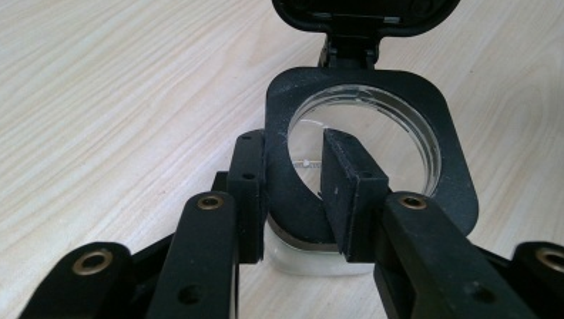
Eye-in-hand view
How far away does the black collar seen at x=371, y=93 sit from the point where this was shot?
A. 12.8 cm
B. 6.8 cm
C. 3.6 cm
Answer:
A
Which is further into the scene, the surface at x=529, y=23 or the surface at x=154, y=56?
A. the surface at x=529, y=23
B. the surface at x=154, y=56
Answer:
A
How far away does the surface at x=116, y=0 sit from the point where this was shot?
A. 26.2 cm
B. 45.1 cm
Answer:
A
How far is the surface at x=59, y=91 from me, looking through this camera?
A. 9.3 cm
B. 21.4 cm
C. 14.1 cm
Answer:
B
